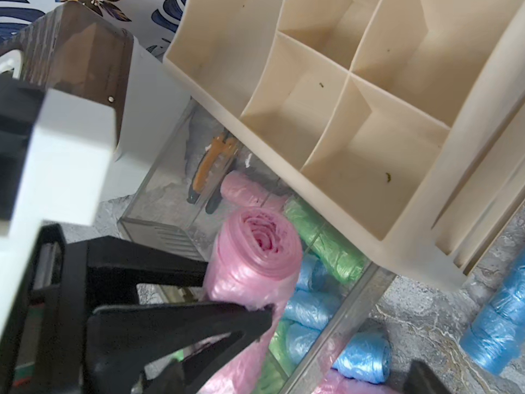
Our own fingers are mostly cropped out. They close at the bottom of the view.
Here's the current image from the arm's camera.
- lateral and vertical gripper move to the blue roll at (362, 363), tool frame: Right: 6.0 cm and down: 21.7 cm
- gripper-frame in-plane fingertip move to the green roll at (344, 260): Right: 4.7 cm and down: 16.2 cm
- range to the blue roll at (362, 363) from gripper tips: 28.6 cm
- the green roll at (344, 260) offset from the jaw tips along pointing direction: 25.0 cm
